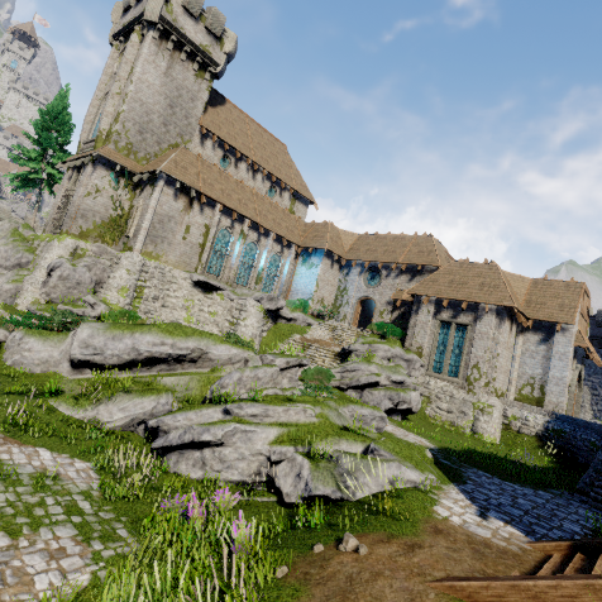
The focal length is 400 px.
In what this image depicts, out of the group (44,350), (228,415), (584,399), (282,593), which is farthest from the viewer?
(584,399)

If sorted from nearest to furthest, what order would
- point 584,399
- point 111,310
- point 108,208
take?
point 111,310, point 108,208, point 584,399

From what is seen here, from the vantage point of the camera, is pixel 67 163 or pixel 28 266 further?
pixel 67 163

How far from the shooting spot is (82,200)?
83.6 feet

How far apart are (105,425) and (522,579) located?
1241 cm

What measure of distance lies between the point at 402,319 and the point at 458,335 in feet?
20.1

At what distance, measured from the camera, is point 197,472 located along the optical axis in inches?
469

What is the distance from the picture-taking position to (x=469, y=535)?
847 cm

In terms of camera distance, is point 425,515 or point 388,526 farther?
point 425,515

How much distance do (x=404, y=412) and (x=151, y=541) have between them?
16.3m

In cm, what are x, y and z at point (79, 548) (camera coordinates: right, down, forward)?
(-401, 440, 758)

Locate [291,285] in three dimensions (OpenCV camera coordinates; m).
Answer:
(-0.94, -1.59, 36.84)

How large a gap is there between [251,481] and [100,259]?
64.1 ft

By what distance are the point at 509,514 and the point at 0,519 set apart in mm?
10871

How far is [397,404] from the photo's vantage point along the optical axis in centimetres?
2125

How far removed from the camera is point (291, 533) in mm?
9071

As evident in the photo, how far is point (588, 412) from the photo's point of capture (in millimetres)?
43837

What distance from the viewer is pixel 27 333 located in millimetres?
16123

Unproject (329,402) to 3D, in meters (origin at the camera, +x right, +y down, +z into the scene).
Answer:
(0.94, 3.43, 14.43)

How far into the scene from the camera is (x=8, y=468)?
377 inches

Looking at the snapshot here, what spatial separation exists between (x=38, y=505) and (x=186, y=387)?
7.27 metres

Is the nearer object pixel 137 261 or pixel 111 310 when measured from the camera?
pixel 111 310

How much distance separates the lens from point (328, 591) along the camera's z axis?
676cm
